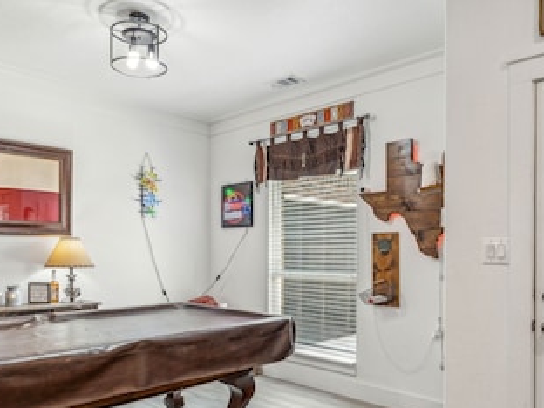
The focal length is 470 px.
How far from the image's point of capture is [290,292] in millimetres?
4529

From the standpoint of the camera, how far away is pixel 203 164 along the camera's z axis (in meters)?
5.29

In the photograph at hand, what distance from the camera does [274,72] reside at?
13.1 ft

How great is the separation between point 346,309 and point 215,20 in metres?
2.48

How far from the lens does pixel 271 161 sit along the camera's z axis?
4625 millimetres

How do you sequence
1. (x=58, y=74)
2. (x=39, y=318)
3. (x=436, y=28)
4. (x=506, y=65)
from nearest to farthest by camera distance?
1. (x=506, y=65)
2. (x=39, y=318)
3. (x=436, y=28)
4. (x=58, y=74)

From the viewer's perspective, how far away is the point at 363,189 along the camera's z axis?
3939 mm

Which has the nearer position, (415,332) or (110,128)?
(415,332)

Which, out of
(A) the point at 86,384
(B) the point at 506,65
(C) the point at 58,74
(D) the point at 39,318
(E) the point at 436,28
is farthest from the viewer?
(C) the point at 58,74

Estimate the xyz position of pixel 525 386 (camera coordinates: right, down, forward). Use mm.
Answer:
(1143, 830, 2069)

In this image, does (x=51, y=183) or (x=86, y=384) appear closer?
(x=86, y=384)

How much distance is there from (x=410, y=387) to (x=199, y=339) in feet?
6.46

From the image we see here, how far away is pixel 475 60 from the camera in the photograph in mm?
2423

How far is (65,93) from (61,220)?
111 cm

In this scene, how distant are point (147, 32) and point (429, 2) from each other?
171 centimetres

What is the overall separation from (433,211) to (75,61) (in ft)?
9.52

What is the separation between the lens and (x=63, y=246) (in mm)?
3774

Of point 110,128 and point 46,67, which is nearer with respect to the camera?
point 46,67

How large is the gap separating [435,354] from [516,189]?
1636 millimetres

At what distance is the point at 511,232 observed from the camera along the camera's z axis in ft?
7.24

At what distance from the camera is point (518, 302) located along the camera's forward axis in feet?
7.03

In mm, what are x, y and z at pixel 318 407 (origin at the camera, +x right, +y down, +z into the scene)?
(360, 1595, 3495)

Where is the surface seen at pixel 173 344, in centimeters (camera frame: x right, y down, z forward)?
(-47, 68, 216)
